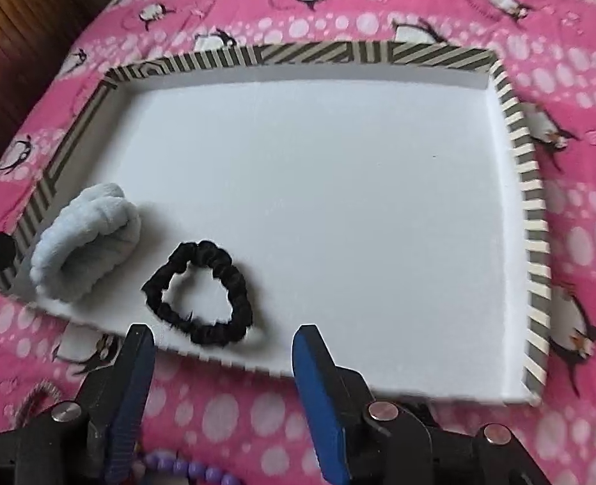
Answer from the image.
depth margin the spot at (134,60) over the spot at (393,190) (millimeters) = 109
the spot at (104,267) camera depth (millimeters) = 228
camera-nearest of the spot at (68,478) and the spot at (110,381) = spot at (68,478)
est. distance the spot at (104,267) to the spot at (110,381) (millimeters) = 165
